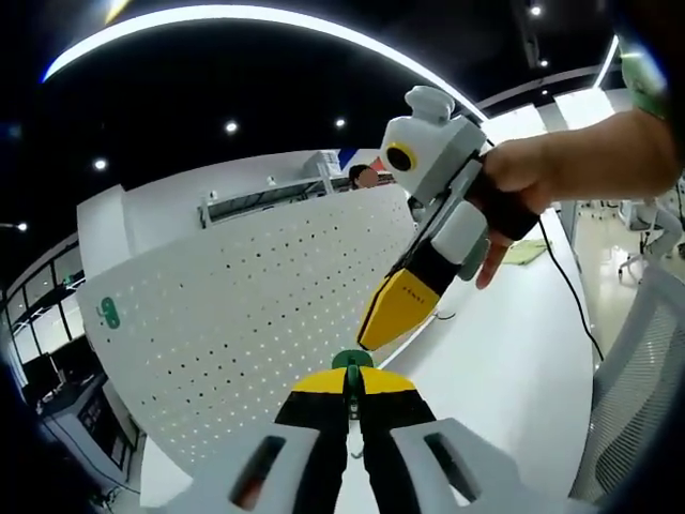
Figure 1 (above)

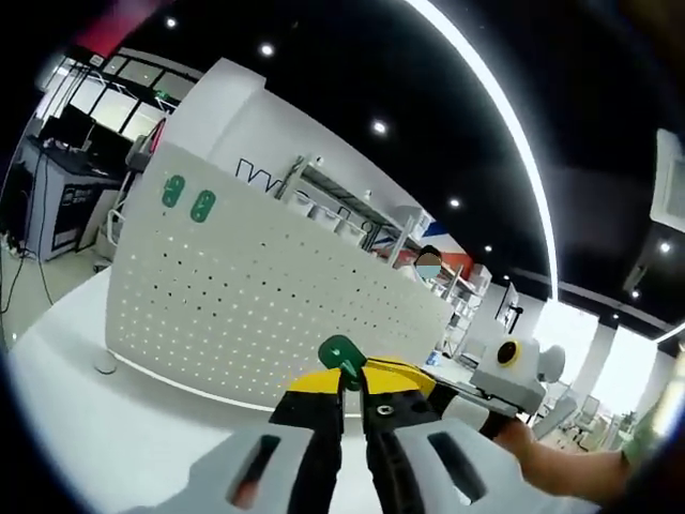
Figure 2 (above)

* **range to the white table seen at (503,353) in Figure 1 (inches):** 12.4
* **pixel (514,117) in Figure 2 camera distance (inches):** 40.9
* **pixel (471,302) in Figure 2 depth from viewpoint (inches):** 174.4
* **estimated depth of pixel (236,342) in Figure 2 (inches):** 12.3
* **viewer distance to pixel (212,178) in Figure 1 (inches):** 93.6
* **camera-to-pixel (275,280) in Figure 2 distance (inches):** 12.7
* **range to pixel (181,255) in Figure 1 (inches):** 9.9
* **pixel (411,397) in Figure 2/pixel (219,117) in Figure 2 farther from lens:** pixel (219,117) in Figure 2
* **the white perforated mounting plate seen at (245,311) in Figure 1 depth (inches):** 11.9
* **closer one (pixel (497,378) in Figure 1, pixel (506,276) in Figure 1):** pixel (497,378) in Figure 1
